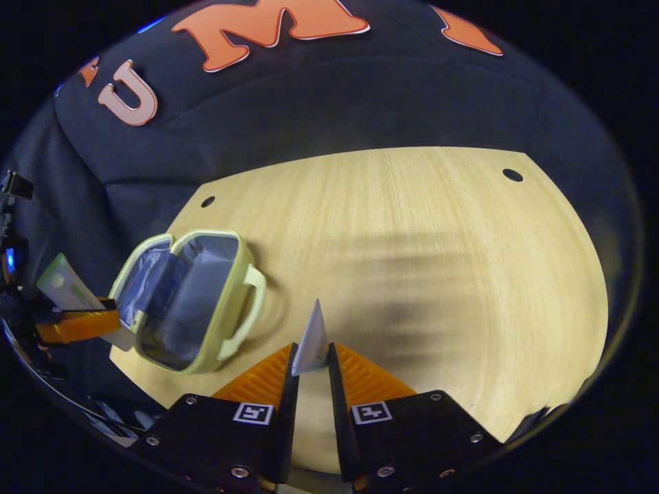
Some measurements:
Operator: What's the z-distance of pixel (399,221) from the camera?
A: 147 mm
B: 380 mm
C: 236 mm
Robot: B: 380 mm
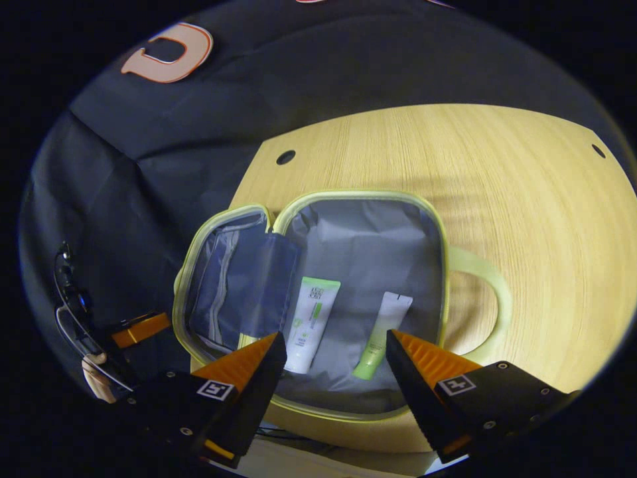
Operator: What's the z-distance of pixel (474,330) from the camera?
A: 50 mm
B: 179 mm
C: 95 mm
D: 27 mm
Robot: B: 179 mm
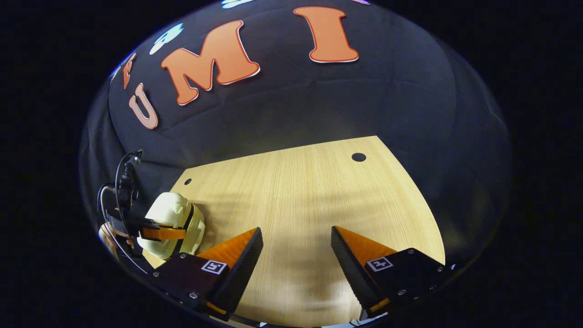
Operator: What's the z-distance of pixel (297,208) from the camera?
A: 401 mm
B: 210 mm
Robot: A: 401 mm
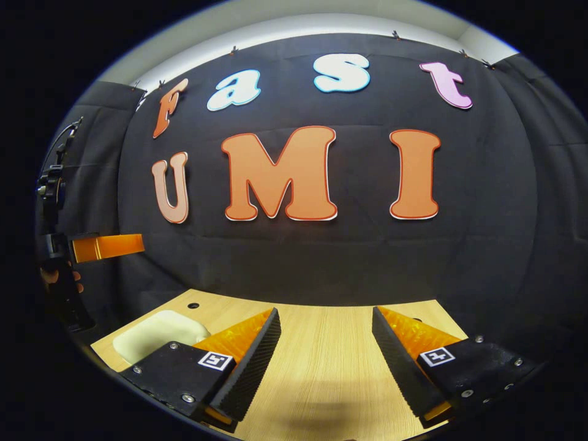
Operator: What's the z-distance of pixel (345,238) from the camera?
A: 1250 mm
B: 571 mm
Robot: B: 571 mm
